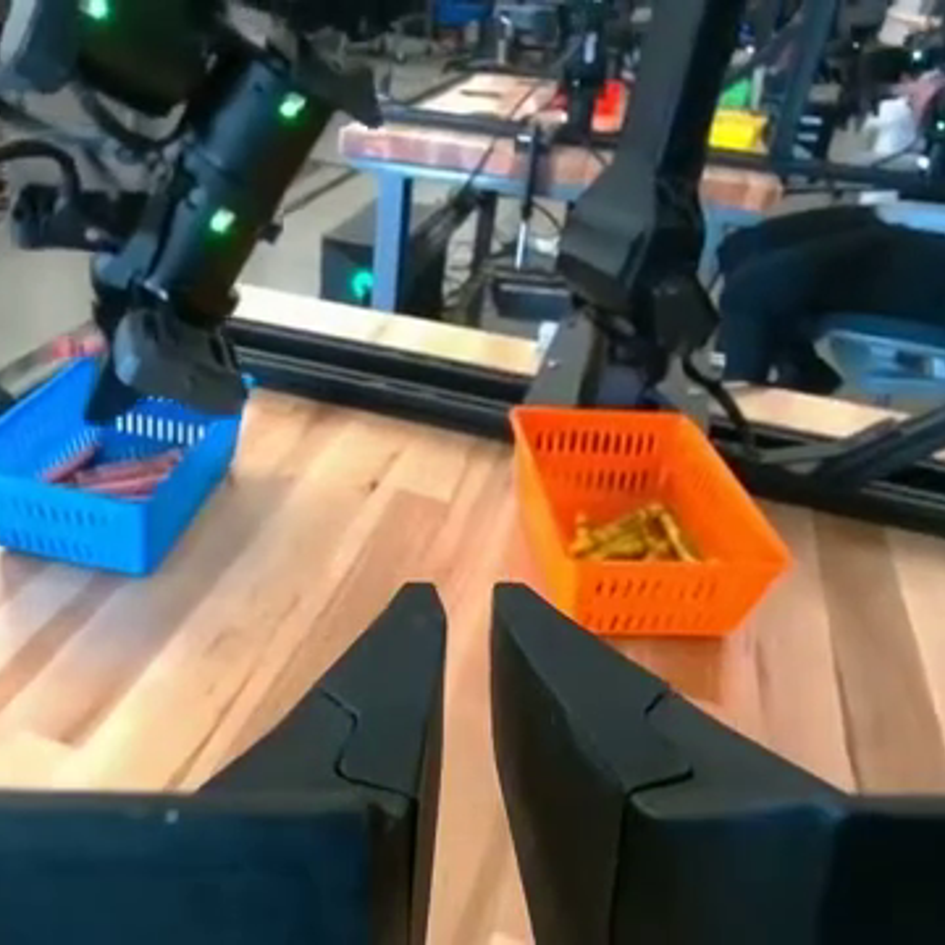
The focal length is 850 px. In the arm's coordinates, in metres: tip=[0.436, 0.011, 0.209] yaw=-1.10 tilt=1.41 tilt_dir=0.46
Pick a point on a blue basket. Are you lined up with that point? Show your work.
Blue basket: at (64, 523)
Spot straight below the gripper: below the picture
Gap right in the picture ≈ -0.167 m
Gap up in the picture ≈ 0.274 m
Picture right, in the arm's axes = (cos(yaw), sin(yaw)) = (cos(-1.10), sin(-1.10)) = (0.454, -0.891)
Picture up, in the arm's axes = (-sin(yaw), cos(yaw)) = (0.891, 0.454)
Move = gap right × picture right + gap up × picture up = -0.167 × (0.454, -0.891) + 0.274 × (0.891, 0.454) = (0.168, 0.273) m
New position = tip + move = (0.436, 0.011) + (0.168, 0.273) = (0.604, 0.284) m
Distance to move = √(0.168² + 0.273²) = 0.321 m
Lined up (within 0.02 m)? 0.321 ≥ 0.02, so no
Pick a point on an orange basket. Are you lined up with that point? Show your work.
Orange basket: at (607, 460)
Spot straight below the gripper: below the picture
Gap right in the picture ≈ 0.130 m
Gap up in the picture ≈ 0.376 m
Picture right, in the arm's axes = (cos(yaw), sin(yaw)) = (cos(-1.10), sin(-1.10)) = (0.454, -0.891)
Picture up, in the arm's axes = (-sin(yaw), cos(yaw)) = (0.891, 0.454)
Move = gap right × picture right + gap up × picture up = 0.130 × (0.454, -0.891) + 0.376 × (0.891, 0.454) = (0.394, 0.055) m
New position = tip + move = (0.436, 0.011) + (0.394, 0.055) = (0.830, 0.066) m
Distance to move = √(0.394² + 0.055²) = 0.398 m
Lined up (within 0.02 m)? 0.398 ≥ 0.02, so no
